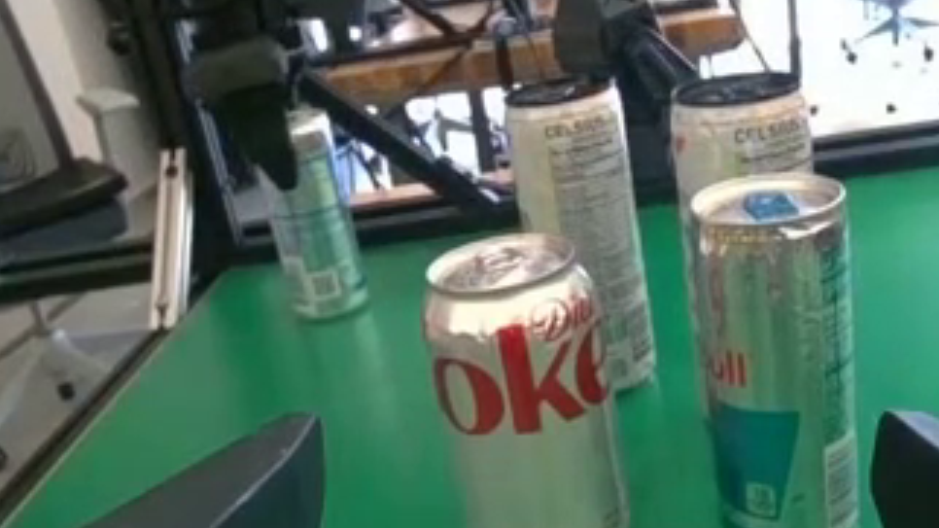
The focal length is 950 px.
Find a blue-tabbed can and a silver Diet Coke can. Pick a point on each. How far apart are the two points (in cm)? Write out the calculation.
Blue-tabbed can: at (765, 217), depth ≈ 31.8 cm
Silver Diet Coke can: at (514, 319), depth ≈ 32.8 cm
Difference across the image ≈ 9.1 cm
Depth difference = 32.8 - 31.8 = 1.0 cm
Total distance = √(difference across the image² + depth difference²) = √(9.1² + 1.0²) = 9.2 cm
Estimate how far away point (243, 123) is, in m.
0.576
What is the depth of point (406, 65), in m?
1.670
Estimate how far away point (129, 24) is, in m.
0.726
